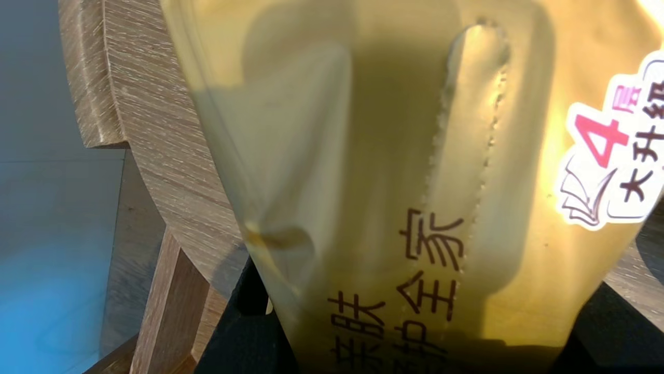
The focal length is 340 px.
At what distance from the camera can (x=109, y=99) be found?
0.161 m

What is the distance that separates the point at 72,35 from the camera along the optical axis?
157mm

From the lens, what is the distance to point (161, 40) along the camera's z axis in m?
0.154
